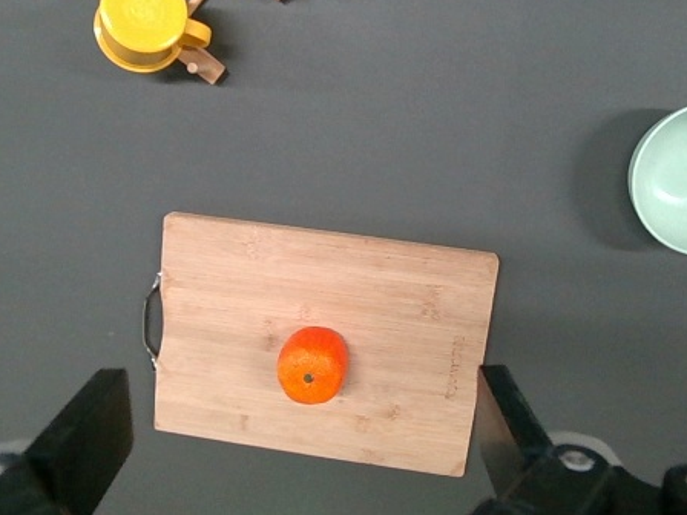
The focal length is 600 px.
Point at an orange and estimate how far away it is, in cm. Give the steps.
Pixel: (313, 359)
Edges: (312, 327), (312, 403)
Size in pixels = 403 - 327 = 76 px
Physical size: about 7.0 cm
Distance = focal length * physical size / size in pixels = 600 * 7.0 / 76 = 55.3 cm
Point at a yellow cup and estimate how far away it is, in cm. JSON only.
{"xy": [143, 25], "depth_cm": 46.5}
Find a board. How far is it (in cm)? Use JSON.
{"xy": [244, 282], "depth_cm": 59.7}
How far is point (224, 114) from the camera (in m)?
0.580
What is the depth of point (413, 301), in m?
0.582
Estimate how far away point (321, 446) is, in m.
0.617
